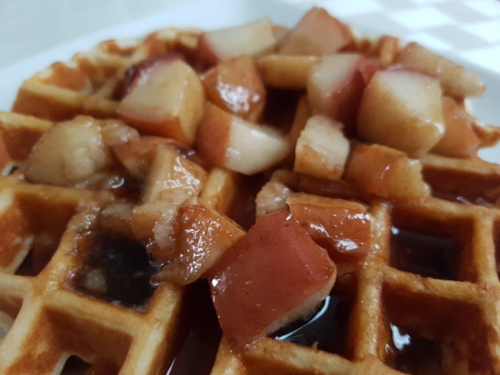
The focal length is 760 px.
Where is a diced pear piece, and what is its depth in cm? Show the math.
Position in the image: (239, 143)
Edge pixels: (199, 131), (284, 156)
Apparent size = sqrt((284 - 199)**2 + (156 - 131)**2) = 89 px
Physical size ~ 2.4 cm
Distance = focal length * physical size / apparent size = 760 * 2.4 / 89 = 20.5 cm
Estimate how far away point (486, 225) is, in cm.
19.3
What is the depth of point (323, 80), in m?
0.21
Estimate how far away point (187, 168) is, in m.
0.20
